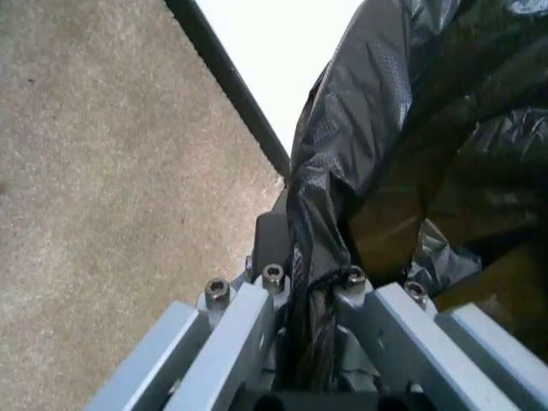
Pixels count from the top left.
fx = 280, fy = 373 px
How far does the spot at (44,211) lie from the point of view of this shot?
Options: 108 millimeters | 189 millimeters | 62 millimeters | 329 millimeters
329 millimeters
I'd like the distance from the camera to the spot at (166,199).
Options: 999 millimeters | 210 millimeters | 458 millimeters | 97 millimeters
458 millimeters
Based on this photo, what's the distance between the spot at (44,211) and the spot at (247,324)?
Options: 191 millimeters | 100 millimeters | 368 millimeters
368 millimeters
Next, the distance between the spot at (343,256) and the spot at (151,368).
Options: 34 millimeters | 64 millimeters
64 millimeters
What is the Euclidean distance between the spot at (166,199) and the spot at (178,64)?
Options: 1144 millimeters | 173 millimeters | 610 millimeters | 325 millimeters
173 millimeters
